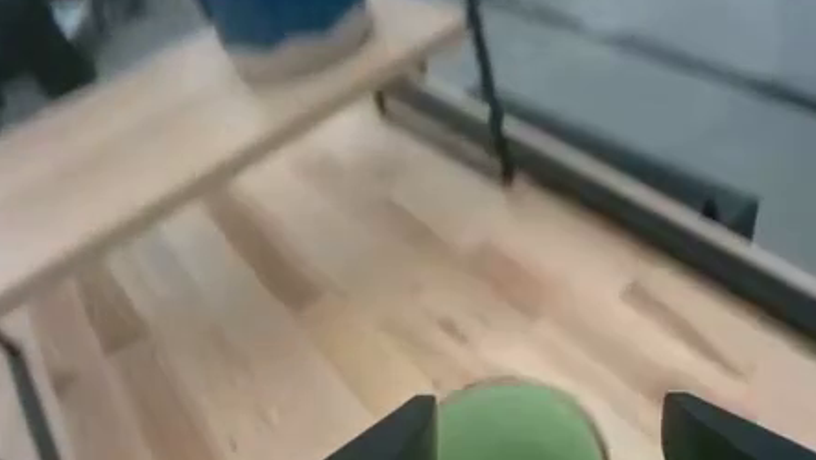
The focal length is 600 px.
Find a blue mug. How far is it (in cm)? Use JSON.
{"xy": [279, 13], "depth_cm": 36.5}
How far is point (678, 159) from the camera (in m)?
1.808
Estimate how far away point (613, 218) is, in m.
0.461
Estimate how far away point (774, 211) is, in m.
1.598
